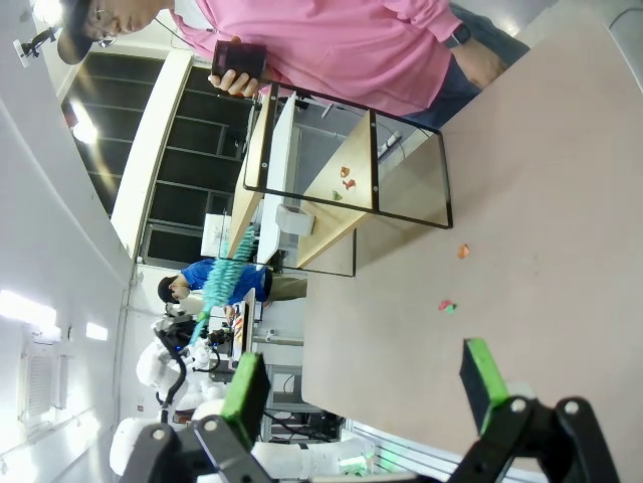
Question: Camera-to-point at column 172, row 168 range?
Options: 5.08 m | 2.57 m
Answer: 5.08 m

Question: please estimate depth for the point at column 81, row 266
Options: 5.40 m | 3.04 m | 17.10 m | 9.61 m
Answer: 3.04 m

Question: How far back from the lens is the point at column 166, row 113?
Options: 5.00 m | 2.40 m
Answer: 5.00 m

Question: need distance the point at column 81, row 266 to the point at column 270, row 36
Options: 5.29 m | 3.29 m
Answer: 3.29 m

